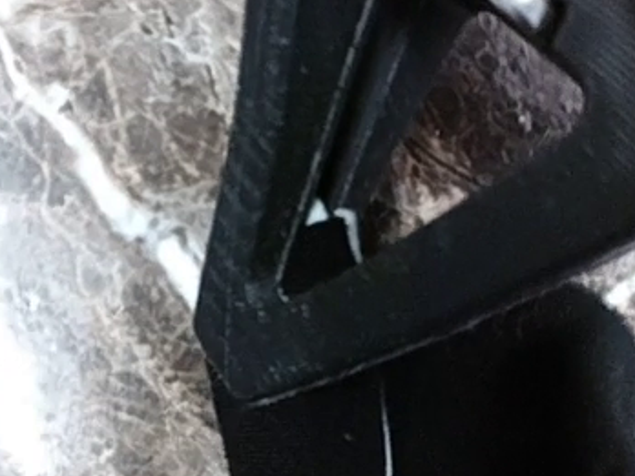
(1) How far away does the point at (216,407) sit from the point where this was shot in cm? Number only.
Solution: 8.9
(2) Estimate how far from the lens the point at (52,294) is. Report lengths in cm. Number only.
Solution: 9.0
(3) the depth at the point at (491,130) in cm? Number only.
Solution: 10.5
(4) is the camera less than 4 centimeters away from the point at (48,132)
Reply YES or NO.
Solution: NO
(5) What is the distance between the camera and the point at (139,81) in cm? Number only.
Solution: 9.1
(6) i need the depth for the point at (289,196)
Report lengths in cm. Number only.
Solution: 7.3
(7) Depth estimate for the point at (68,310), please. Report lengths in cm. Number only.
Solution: 9.1
